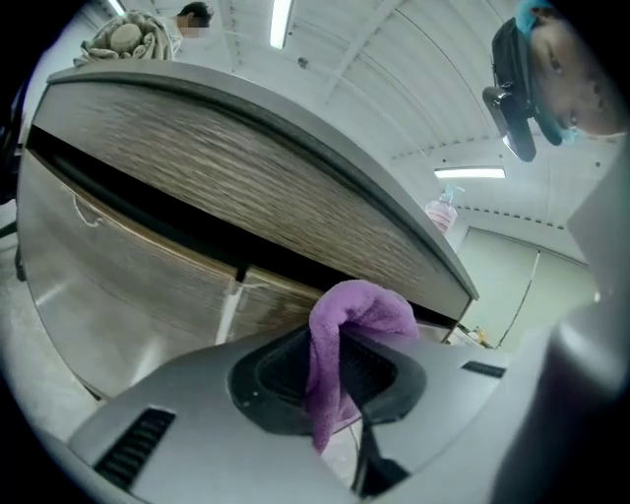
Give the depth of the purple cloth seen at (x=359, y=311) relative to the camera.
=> It's about 3.7in away.
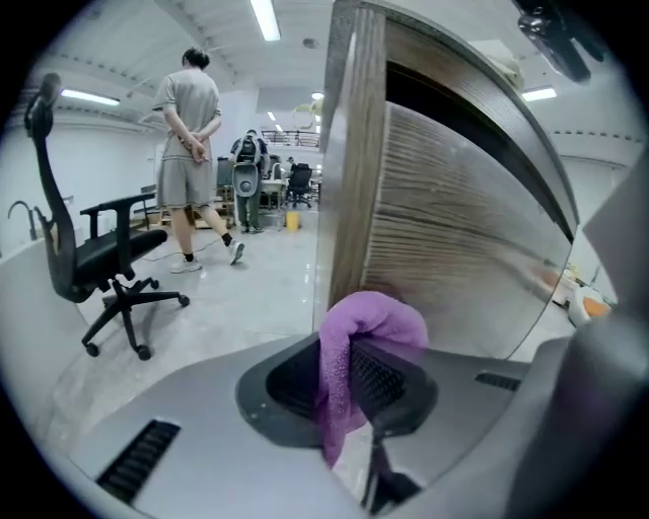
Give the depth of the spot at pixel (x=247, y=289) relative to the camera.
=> It's about 37.6in away.
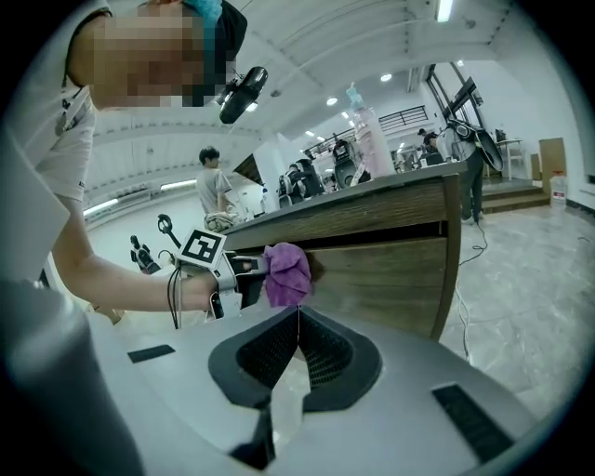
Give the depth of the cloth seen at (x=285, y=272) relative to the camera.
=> It's about 10.3in away.
